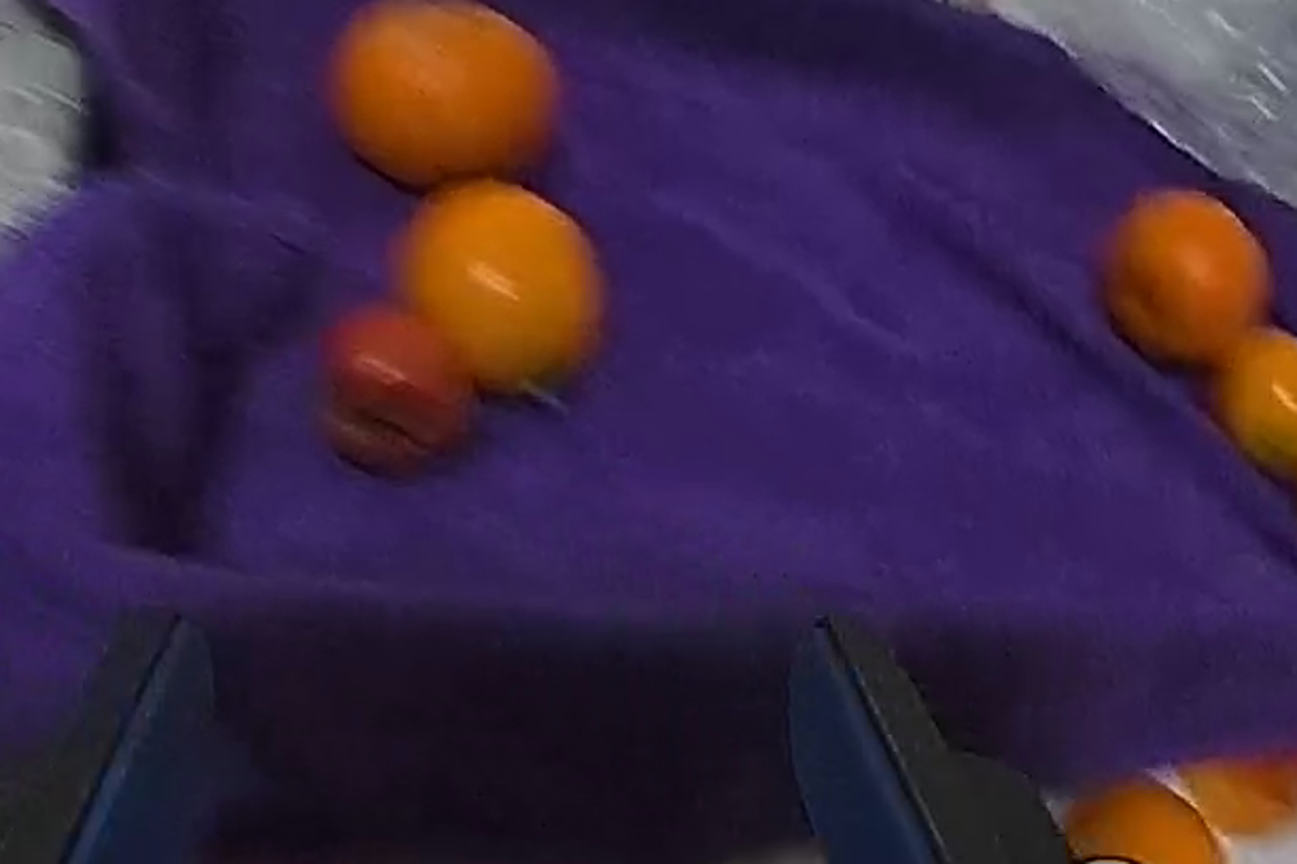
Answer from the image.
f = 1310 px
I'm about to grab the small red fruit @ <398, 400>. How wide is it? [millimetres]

Probably around 22 millimetres.

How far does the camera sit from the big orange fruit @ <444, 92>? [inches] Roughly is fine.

9 inches.

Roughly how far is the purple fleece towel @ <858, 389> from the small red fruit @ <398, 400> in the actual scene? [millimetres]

That's roughly 105 millimetres.

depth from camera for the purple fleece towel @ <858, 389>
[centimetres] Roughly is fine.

25 centimetres or so.

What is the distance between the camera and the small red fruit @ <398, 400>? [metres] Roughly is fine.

Depth: 0.19 metres.

